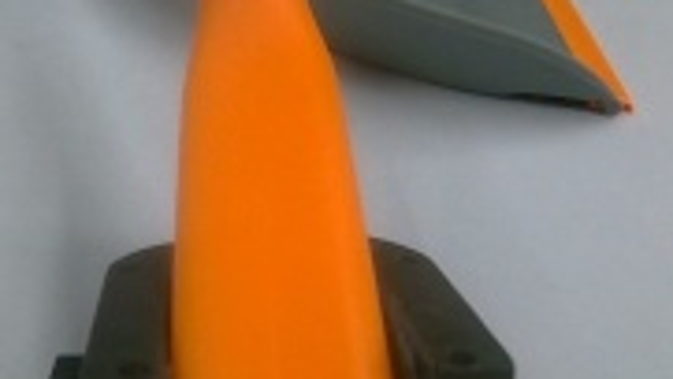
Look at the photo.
Q1. Distance of the spot at pixel x=135, y=313 from the lens? Answer in a sentence.
A1. I'd estimate 8.5 centimeters.

Q2. Please estimate how far the spot at pixel x=410, y=332 lies from the spot at pixel x=377, y=76. Tell me briefly.
A2. Around 15.5 centimeters, point to point.

Q3. The spot at pixel x=165, y=50 and the spot at pixel x=410, y=332: which one is nearer to the camera? Answer in a sentence.
A3. The closer one is the spot at pixel x=410, y=332.

Q4. Is the distance from the camera to the spot at pixel x=5, y=202 smaller than the distance from the camera to the spot at pixel x=533, y=165?
A4. yes

Q5. In three-dimensional space, how far apart are the spot at pixel x=5, y=202 and the spot at pixel x=533, y=165? Tell me briefly.
A5. 13.2 centimeters or so.

Q6. Where along the depth axis is the spot at pixel x=9, y=94, counting from the camera? Tell me briefly.
A6. About 19.0 centimeters from the camera.

Q7. How distant is the spot at pixel x=165, y=50 from the spot at pixel x=9, y=94? Tell me briefly.
A7. approx 4.5 centimeters

